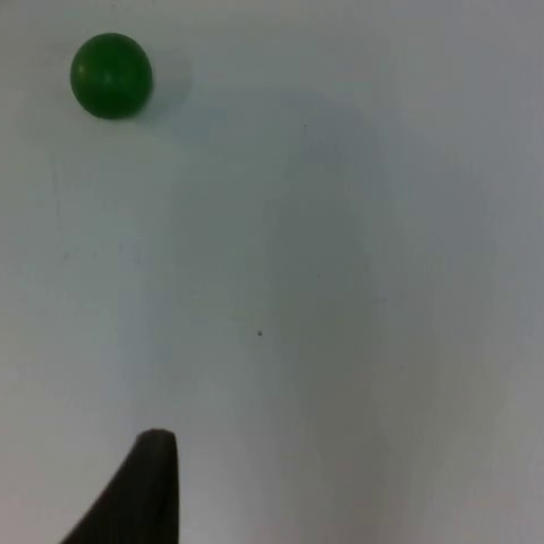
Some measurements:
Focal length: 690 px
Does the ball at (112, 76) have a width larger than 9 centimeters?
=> no
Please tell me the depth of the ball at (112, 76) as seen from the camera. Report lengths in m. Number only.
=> 0.350
